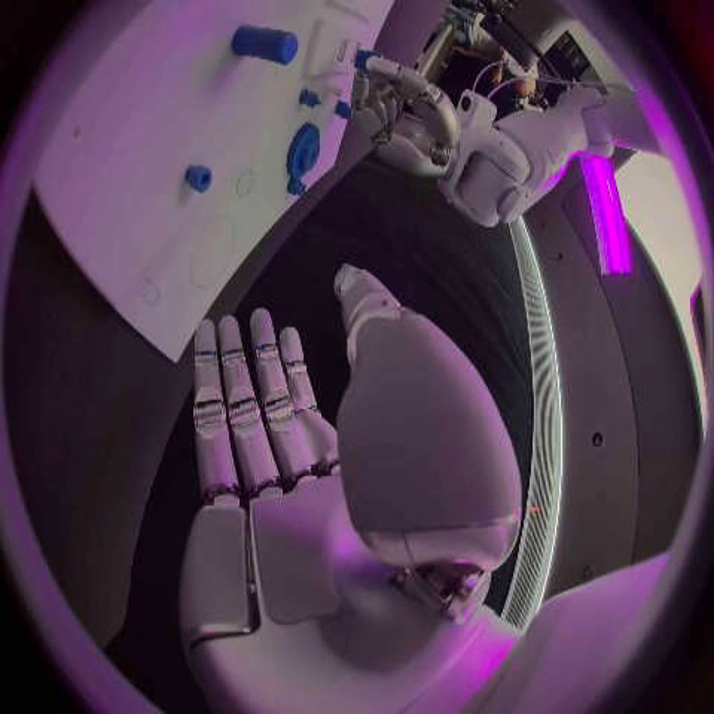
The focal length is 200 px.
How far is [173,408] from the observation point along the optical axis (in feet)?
0.70

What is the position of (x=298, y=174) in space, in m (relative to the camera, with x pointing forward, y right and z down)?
(0.216, -0.069, -0.190)

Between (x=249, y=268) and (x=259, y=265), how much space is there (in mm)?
30

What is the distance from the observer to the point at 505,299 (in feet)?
3.78

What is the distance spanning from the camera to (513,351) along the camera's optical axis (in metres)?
1.04

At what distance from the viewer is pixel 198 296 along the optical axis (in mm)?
172

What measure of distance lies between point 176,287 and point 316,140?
0.701 feet

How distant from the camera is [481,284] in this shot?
1.06 metres

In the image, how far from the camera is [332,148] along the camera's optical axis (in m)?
0.28

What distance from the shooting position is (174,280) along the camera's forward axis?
0.414 feet

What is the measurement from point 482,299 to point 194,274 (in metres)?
1.30

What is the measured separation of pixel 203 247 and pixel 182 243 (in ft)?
0.10

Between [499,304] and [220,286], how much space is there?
4.793ft

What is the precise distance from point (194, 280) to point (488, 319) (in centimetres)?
128.5

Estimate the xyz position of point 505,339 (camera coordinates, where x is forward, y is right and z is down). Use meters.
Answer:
(1.024, 0.953, -0.082)

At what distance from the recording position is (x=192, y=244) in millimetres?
131

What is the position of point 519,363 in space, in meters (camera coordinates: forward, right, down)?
(1.037, 1.106, 0.038)

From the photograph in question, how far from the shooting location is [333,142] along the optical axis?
0.27 meters
